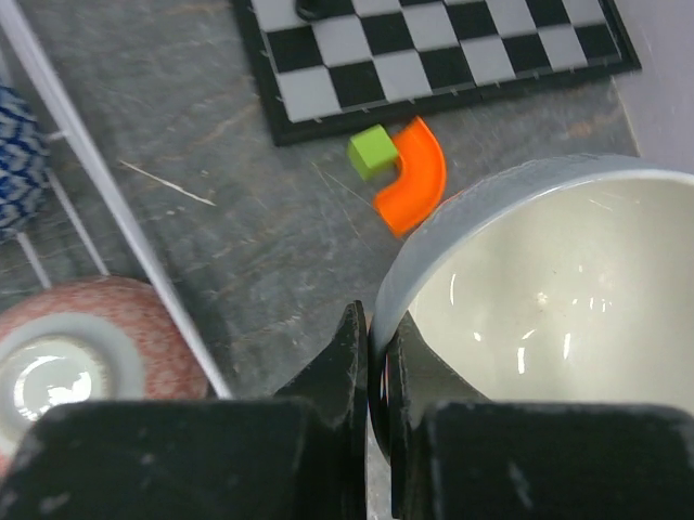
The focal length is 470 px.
(1) Does pixel column 325, row 51 appear closer to the camera than pixel column 549, row 278 in this picture?
Solution: no
(2) Tell me if pixel column 603, row 330 is beyond 6.9 centimetres from the camera.
Solution: yes
(3) Can you tell me whether pixel column 413, row 275 or pixel column 693, row 64 is closer to the camera? Reply in plain English.
Solution: Closer: pixel column 413, row 275
(4) please estimate depth for pixel column 256, row 126
Use centimetres. Reply in plain English.
Solution: 34.0 centimetres, roughly.
(5) How far into the scene is pixel column 11, row 83, counting from the camera? Use centimetres. Reply in plain English.
Solution: 32.5 centimetres.
